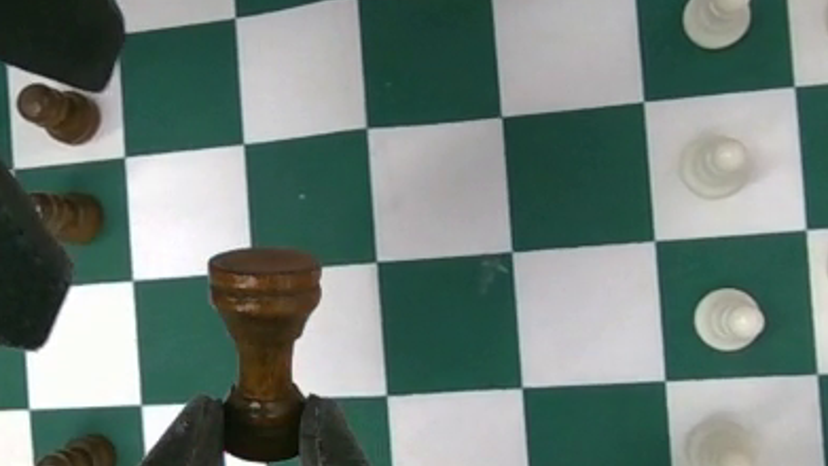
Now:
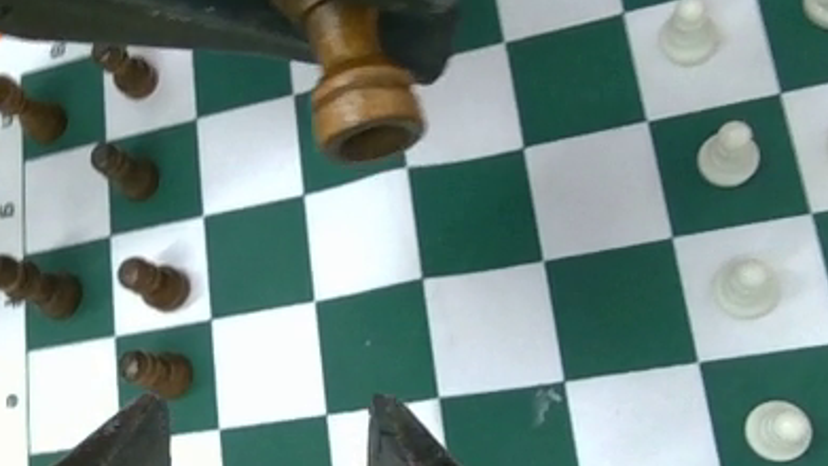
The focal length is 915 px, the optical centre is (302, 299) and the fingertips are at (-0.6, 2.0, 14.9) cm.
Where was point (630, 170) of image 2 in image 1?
[606, 20]
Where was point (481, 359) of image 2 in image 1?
[426, 222]
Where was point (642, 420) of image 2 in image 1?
[590, 299]
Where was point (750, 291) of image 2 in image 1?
[724, 173]
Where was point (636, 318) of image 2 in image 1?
[595, 189]
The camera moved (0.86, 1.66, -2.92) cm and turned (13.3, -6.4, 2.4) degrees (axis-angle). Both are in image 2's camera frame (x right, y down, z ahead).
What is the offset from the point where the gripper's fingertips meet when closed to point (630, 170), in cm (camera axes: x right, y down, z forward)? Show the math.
Same point in image 1: (606, 20)
Lens distortion: small
With the camera's turn undone = (606, 20) rotated by (-13.3, 6.4, -2.4) degrees = (700, 219)
Shift in x = 700 − 630 = 70 px
Pixels from centre = 700 − 302 = 398 px
Depth = (focal length × move right − pixels from centre × move ahead) / shift = (915 × 0.86 − 398 × (-2.92)) / 70 = (786.9 − (-1162.16)) / 70 = 1949.06 / 70 = 27.8 cm
Right of the camera = (x − centre x) × depth / focal length = (630 − 302) × 27.8 / 915 = 10.0 cm
Down from the camera = (y − centre y) × depth / focal length = (170 − 299) × 27.8 / 915 = -3.9 cm
From the fingertips = (right, down, depth) − fingertips = (10.0, -3.9, 27.8) − (-0.6, 2.0, 14.9) = (10.6, -5.9, 12.9) cm
Between the fingers? no
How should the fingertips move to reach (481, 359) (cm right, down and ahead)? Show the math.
Same point in image 1: (426, 222)
Lens distortion: small
With the camera's turn undone = (426, 222) rotated by (-13.3, 6.4, -2.4) degrees = (535, 429)
Shift in y = 429 − 359 = 70 px
Pixels from centre = 429 − 299 = 130 px
Depth = (focal length × move down − pixels from centre × move ahead) / shift = (915 × 1.66 − 130 × (-2.92)) / 70 = (1518.9 − (-379.6)) / 70 = 1898.5 / 70 = 27.1 cm
Right of the camera = (x − centre x) × depth / focal length = (481 − 302) × 27.1 / 915 = 5.3 cm
Down from the camera = (y − centre y) × depth / focal length = (359 − 299) × 27.1 / 915 = 1.8 cm
From the fingertips = (right, down, depth) − fingertips = (5.3, 1.8, 27.1) − (-0.6, 2.0, 14.9) = (5.9, -0.2, 12.2) cm
Between the fingers? no
